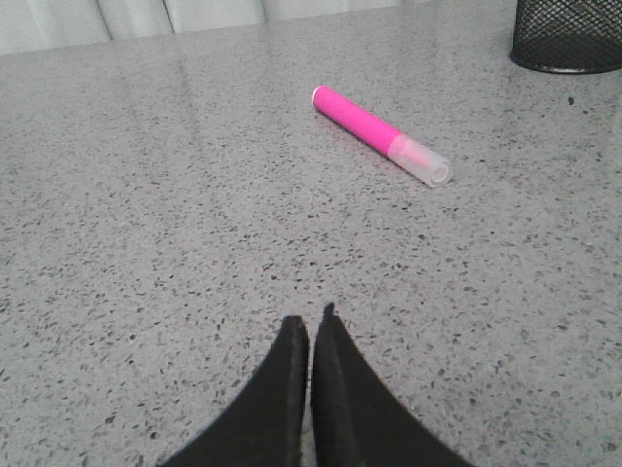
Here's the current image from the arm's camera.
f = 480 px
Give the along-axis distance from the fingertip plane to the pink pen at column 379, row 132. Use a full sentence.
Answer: To be level with the pink pen at column 379, row 132, the gripper must still advance 0.170 meters.
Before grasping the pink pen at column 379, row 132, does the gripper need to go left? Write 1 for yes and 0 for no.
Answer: 0
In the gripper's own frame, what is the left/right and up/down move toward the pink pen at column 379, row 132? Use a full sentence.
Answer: It's 0.041 meters to the right and 0.020 meters up in the gripper's frame.
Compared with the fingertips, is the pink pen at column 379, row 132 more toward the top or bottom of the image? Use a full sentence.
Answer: The pink pen at column 379, row 132 is nearer the top of the image than the fingertips.
